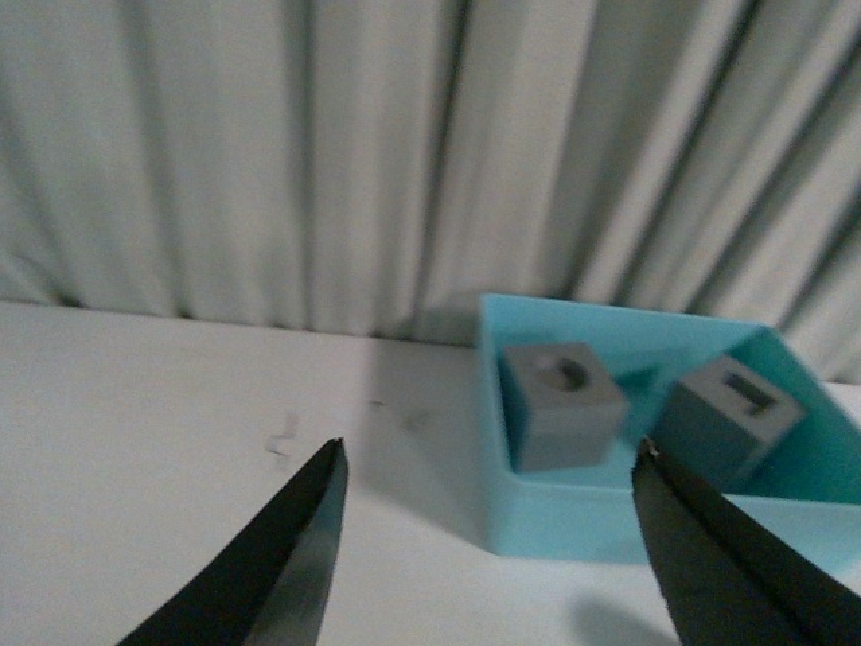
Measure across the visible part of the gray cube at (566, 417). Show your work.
True span ≈ 11.4 cm
Edges: (560, 344), (571, 466)
Apparent span = √((571 − 560)² + (466 − 344)²) = 122 px
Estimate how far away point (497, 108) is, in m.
0.447
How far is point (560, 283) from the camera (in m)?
0.586
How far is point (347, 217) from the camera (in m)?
0.520
